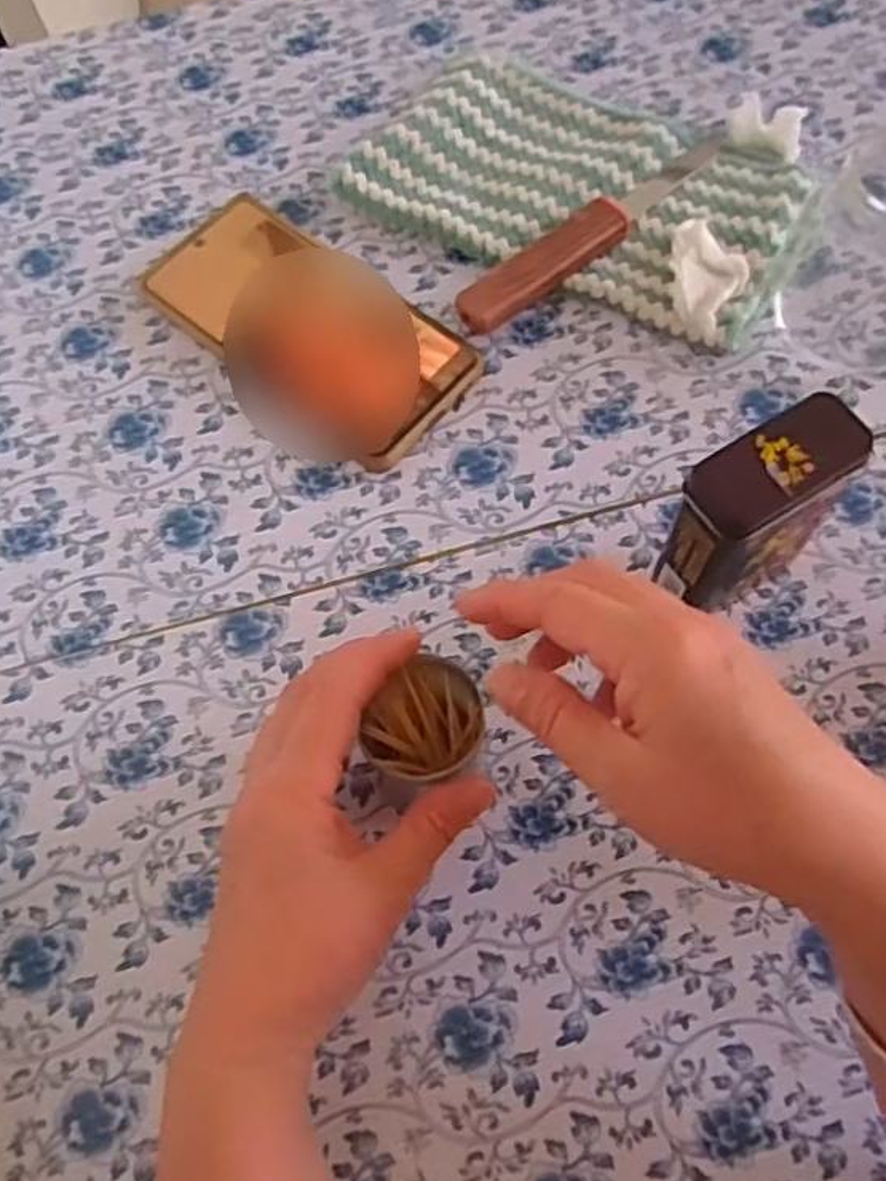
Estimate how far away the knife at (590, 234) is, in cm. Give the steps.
Edges: (461, 323), (725, 144)
Real size parallel to the image plane ≈ 15.4 cm
Apparent size = √((725 − 461)² + (323 − 144)²) = 319 px
Focal length ≈ 910 px
Distance from the camera = focal length × real size / apparent size = 910 × 15.4 / 319 = 43.9 cm
